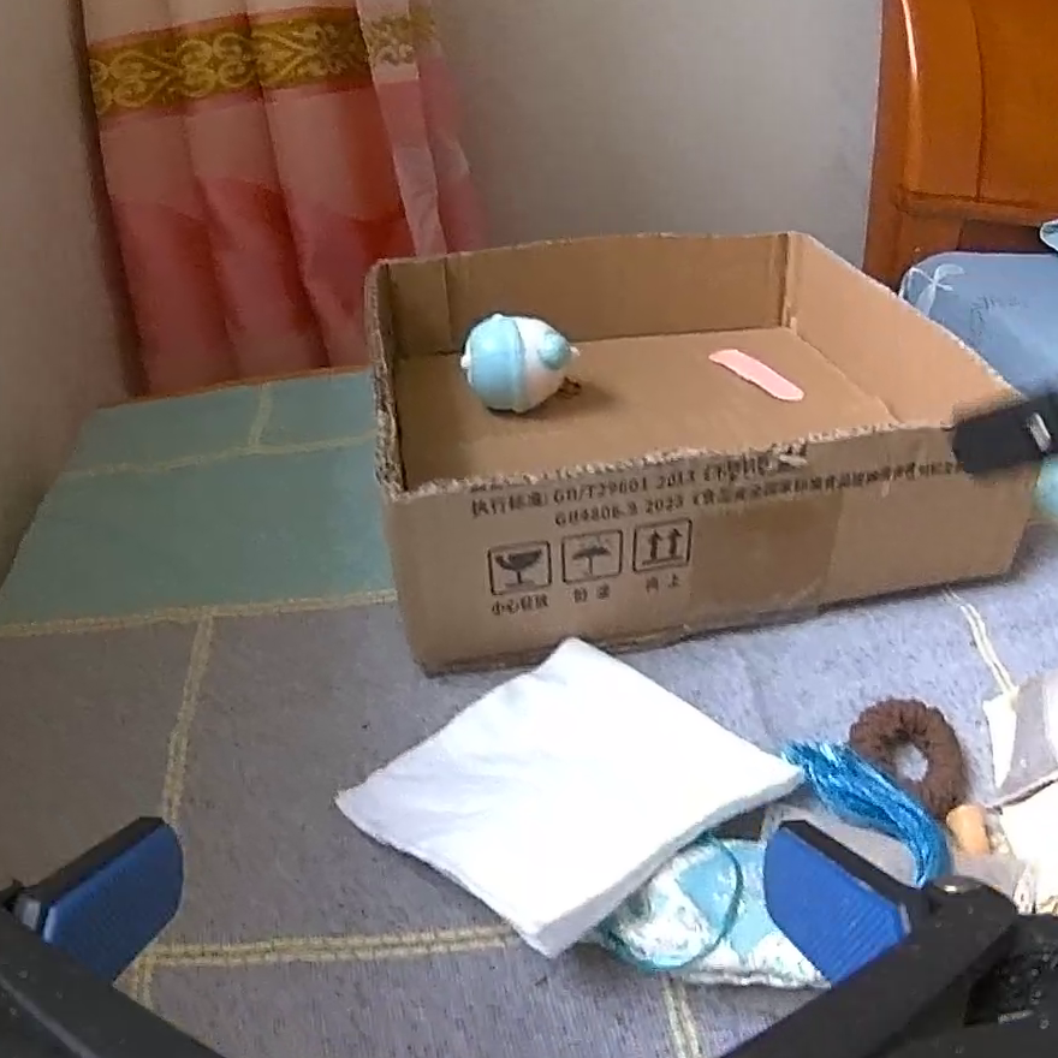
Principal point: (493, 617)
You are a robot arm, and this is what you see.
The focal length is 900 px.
**Question:** Give me the signed offset of the blue-and-white plush toy from the camera along each of the axes x right, y down, z forward, in cm.
**Answer:** (1.8, -11.6, 40.0)

